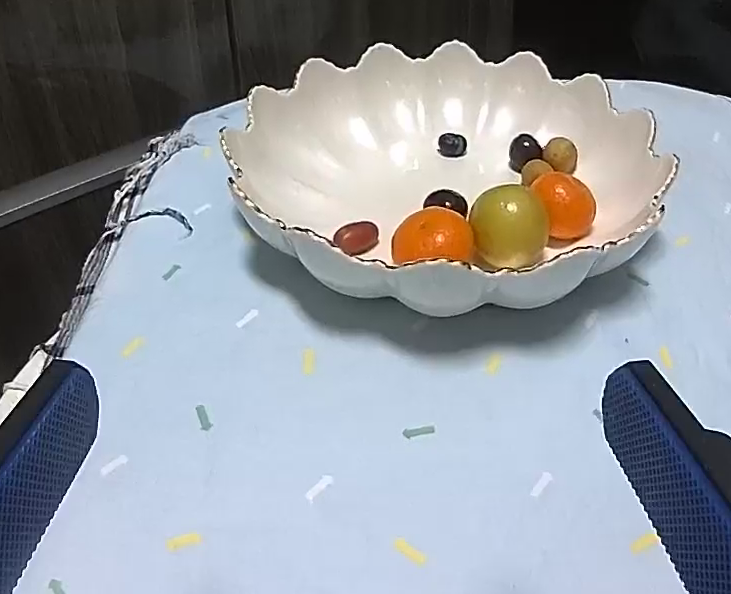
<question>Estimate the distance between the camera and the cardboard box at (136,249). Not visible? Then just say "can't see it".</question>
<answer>can't see it</answer>
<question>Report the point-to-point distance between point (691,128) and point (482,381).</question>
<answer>34.9cm</answer>
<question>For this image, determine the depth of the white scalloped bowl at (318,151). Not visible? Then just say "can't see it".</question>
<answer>43.7cm</answer>
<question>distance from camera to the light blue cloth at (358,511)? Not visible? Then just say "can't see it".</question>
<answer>25.3cm</answer>
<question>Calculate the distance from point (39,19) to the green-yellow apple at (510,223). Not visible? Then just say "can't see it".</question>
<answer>44.7cm</answer>
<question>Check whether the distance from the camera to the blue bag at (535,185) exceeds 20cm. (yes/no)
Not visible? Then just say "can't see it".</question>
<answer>can't see it</answer>
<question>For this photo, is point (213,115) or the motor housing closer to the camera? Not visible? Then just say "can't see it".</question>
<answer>can't see it</answer>
